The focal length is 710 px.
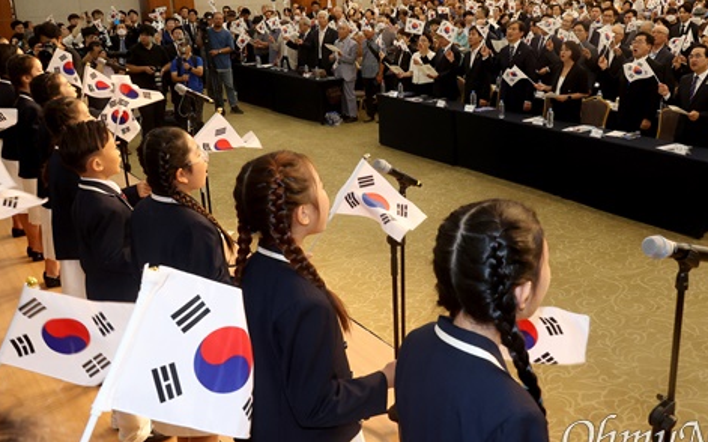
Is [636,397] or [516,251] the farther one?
[636,397]

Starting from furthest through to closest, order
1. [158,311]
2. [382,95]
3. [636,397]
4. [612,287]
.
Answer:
[382,95] > [612,287] > [636,397] > [158,311]

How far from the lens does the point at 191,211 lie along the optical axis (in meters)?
2.90

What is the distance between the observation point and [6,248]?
22.4 feet

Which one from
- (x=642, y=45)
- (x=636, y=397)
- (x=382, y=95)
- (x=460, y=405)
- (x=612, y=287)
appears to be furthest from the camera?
(x=382, y=95)

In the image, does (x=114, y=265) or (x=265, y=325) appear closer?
(x=265, y=325)

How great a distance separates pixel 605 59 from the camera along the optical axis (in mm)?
8891

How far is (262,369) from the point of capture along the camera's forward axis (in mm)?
2042

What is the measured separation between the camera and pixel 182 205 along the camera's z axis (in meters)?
2.90

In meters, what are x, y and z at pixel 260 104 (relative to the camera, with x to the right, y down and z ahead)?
(-1.81, -2.27, 13.86)

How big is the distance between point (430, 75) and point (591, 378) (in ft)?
22.0

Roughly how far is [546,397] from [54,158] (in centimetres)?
315

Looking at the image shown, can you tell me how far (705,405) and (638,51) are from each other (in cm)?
514

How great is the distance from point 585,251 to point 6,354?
16.0 feet

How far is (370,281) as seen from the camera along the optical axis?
19.5ft

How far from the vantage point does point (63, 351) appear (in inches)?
107

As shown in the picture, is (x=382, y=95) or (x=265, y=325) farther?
(x=382, y=95)

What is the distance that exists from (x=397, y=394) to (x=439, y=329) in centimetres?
21

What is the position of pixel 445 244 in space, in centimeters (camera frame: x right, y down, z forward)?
(21, 5, 161)

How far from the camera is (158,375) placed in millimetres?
1740

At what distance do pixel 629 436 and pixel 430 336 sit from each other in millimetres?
2701

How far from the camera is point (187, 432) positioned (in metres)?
2.66

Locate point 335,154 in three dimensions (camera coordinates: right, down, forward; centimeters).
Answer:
(-25, -94, 1000)
